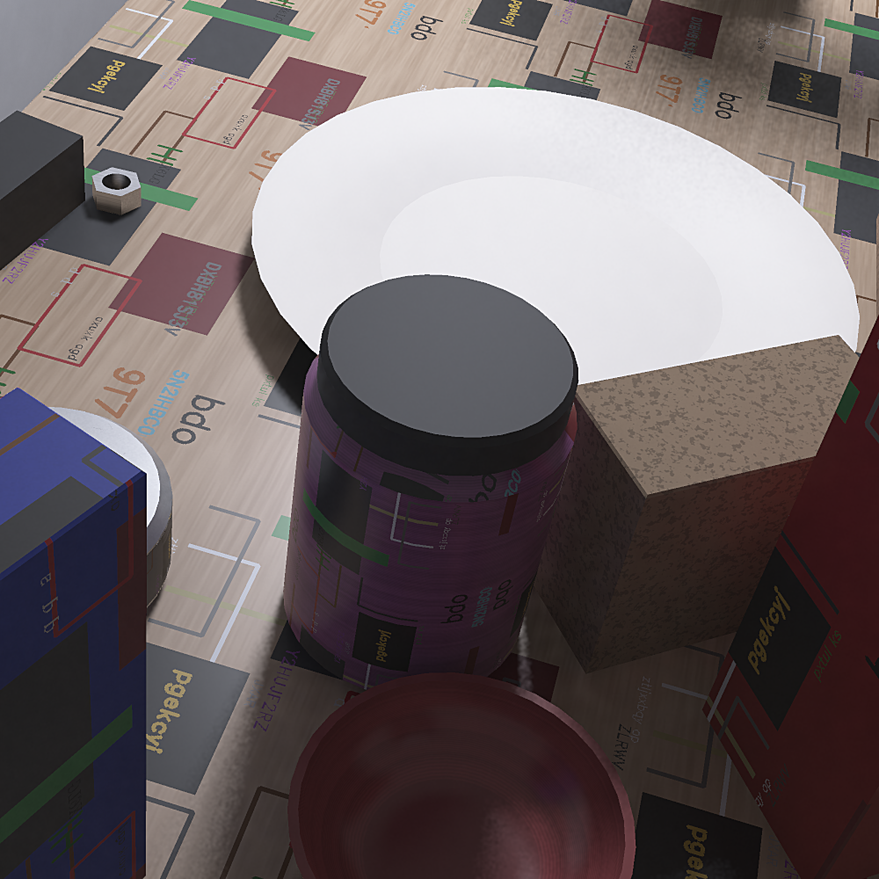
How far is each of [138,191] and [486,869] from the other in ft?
1.136

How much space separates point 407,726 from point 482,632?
0.121ft

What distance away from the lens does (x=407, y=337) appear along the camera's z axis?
16.47 inches

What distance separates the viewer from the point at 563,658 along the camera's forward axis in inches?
19.34

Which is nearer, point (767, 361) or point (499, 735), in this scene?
point (499, 735)

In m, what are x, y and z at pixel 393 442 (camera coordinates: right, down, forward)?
(-0.013, 0.001, 0.395)

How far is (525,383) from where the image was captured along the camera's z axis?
411mm

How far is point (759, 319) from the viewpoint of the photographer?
2.068 ft

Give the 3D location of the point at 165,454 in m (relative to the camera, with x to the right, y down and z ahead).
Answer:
(-0.101, 0.006, 0.534)

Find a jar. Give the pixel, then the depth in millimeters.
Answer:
(425, 477), 401 millimeters

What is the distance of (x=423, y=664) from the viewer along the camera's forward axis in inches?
17.80

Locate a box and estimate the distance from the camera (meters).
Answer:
(682, 496), 0.435 meters

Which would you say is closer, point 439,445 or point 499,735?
point 439,445

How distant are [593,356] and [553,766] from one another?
21.2cm

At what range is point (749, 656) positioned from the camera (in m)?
0.450

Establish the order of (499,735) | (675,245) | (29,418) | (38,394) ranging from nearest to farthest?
(29,418) → (499,735) → (38,394) → (675,245)

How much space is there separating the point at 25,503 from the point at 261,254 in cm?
32.1

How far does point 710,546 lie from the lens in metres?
0.462

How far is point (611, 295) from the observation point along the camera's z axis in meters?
0.636
